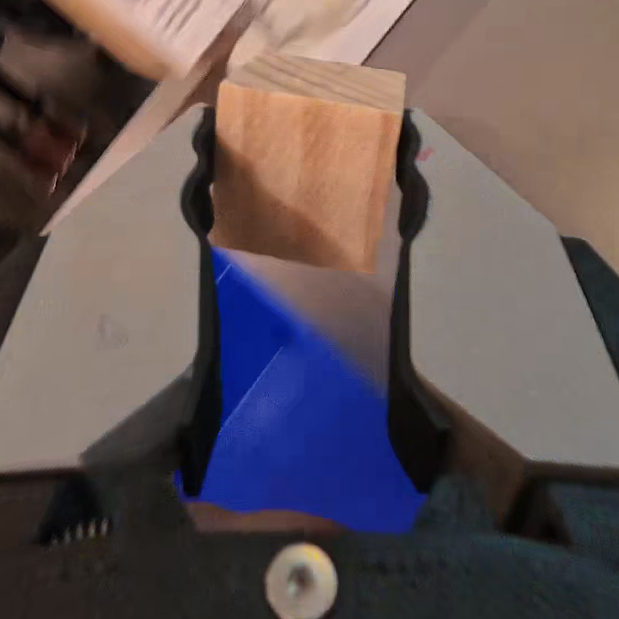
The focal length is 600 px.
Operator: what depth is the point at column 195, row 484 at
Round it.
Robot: Roughly 14 inches from the viewpoint.
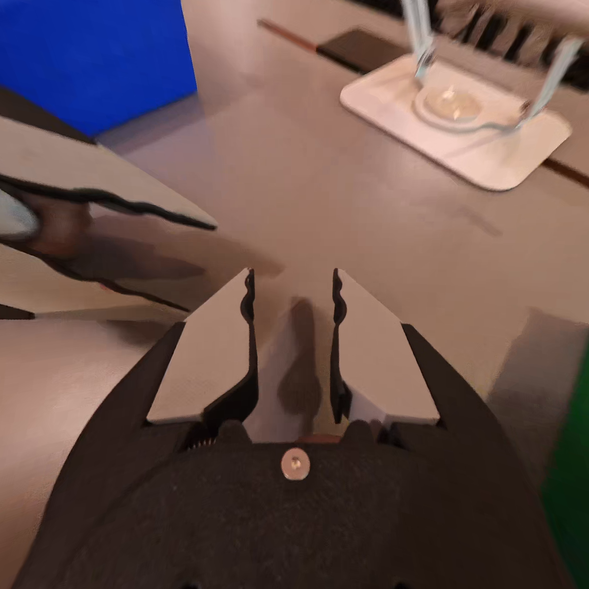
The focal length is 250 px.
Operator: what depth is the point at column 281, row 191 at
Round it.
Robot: Roughly 9 inches from the viewpoint.
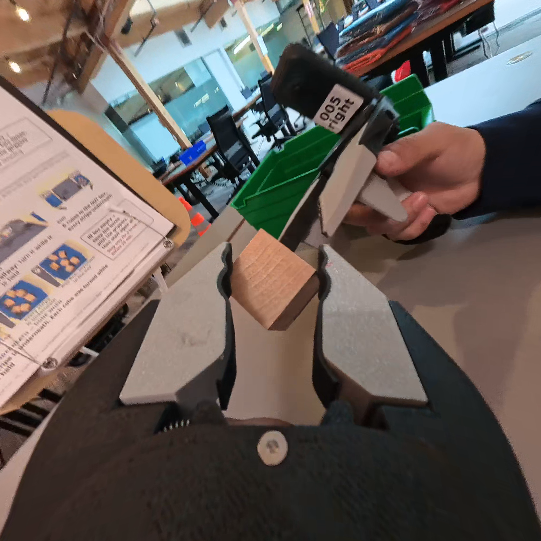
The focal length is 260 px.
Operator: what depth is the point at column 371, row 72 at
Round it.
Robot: Roughly 59 inches from the viewpoint.
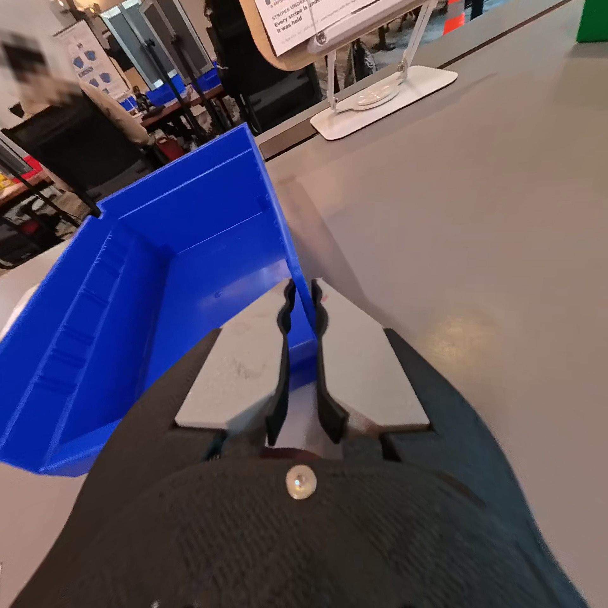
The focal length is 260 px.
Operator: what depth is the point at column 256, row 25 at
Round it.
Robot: Roughly 12 inches from the viewpoint.
